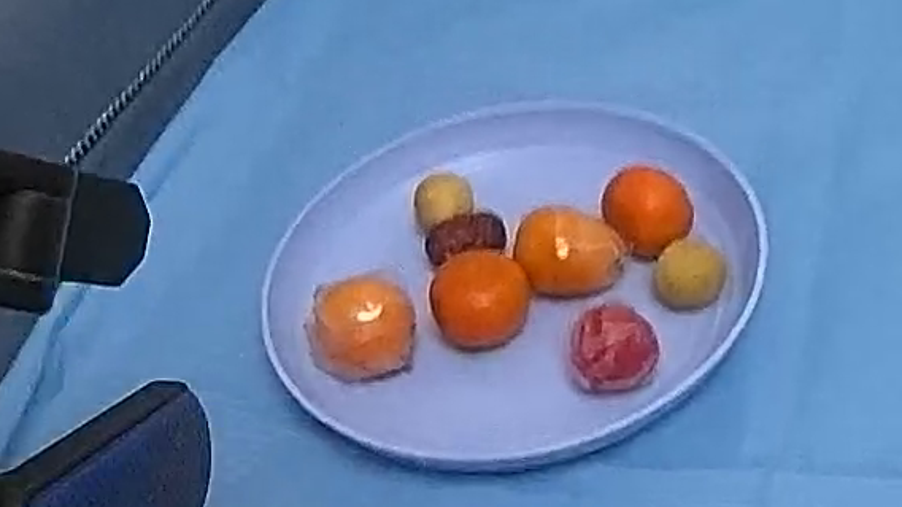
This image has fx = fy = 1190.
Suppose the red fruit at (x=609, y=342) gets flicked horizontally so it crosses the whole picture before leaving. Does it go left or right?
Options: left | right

left

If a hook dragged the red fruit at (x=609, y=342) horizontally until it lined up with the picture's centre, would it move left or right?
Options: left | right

left

